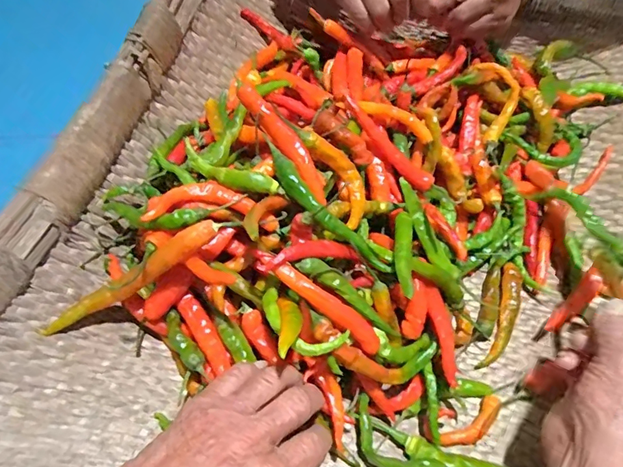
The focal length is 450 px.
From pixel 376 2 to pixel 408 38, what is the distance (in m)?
0.148

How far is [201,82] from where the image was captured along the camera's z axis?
1.518 feet

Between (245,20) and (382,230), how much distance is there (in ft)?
1.006

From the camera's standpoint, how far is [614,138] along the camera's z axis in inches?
20.04

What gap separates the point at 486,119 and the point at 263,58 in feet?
0.830

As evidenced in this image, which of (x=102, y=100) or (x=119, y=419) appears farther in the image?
(x=102, y=100)

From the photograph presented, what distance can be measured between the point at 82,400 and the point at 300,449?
0.507ft

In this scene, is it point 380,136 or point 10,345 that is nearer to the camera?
point 10,345

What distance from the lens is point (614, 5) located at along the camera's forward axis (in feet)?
1.707

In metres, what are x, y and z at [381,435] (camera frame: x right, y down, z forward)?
(0.052, 0.151, 0.337)

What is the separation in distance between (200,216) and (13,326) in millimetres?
144

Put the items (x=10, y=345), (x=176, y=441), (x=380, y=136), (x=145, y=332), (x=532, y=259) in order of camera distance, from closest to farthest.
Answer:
(x=176, y=441)
(x=10, y=345)
(x=145, y=332)
(x=380, y=136)
(x=532, y=259)

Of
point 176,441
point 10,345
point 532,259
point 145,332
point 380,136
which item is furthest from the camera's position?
point 532,259

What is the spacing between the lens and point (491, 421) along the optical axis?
0.343 meters

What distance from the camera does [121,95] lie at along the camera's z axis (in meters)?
0.372

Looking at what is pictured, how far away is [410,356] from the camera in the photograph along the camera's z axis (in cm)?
33.4

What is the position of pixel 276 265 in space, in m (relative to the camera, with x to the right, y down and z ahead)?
(-0.024, 0.021, 0.302)

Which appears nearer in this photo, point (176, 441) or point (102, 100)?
point (176, 441)

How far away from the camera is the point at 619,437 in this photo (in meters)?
0.241

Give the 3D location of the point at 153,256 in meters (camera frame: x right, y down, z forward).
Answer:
(-0.105, 0.015, 0.301)

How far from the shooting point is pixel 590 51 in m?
0.563

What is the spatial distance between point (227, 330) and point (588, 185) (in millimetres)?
418

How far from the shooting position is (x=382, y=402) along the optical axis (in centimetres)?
33.3
